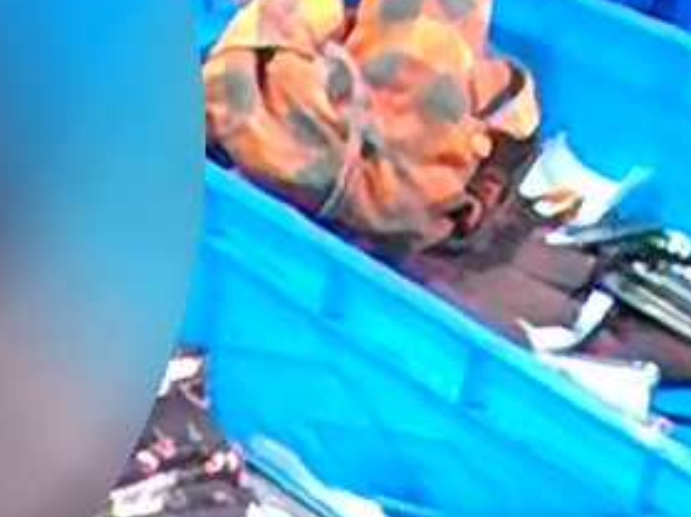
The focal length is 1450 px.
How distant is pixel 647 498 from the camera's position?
55.0 centimetres

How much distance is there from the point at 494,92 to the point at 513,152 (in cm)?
3.5

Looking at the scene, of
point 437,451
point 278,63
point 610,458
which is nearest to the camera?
point 610,458

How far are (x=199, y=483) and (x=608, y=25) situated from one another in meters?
0.59

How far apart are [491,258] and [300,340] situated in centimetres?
16.0

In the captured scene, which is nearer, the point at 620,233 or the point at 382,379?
the point at 382,379

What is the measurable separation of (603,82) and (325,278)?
286mm

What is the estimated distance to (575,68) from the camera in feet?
2.77

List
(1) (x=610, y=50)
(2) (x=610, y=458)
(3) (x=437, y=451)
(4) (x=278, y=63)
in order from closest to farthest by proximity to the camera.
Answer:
1. (2) (x=610, y=458)
2. (3) (x=437, y=451)
3. (4) (x=278, y=63)
4. (1) (x=610, y=50)

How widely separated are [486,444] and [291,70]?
243 mm

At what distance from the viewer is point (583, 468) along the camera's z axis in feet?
1.85

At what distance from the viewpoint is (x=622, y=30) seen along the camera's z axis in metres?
0.81

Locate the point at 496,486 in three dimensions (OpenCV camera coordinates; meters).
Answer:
(0.062, 0.094, 0.598)

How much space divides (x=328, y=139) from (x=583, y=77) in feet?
0.64

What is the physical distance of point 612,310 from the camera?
2.661ft

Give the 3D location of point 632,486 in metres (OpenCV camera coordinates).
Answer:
(0.109, 0.086, 0.553)

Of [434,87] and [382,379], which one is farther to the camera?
[434,87]

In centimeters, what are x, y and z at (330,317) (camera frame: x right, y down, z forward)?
(-0.7, 2.6, 63.5)

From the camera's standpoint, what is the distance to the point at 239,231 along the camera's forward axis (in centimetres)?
66.6

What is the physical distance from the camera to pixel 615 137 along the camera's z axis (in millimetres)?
851

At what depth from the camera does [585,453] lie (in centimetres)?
55.9

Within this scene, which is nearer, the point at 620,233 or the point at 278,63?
the point at 278,63

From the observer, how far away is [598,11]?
0.81 metres
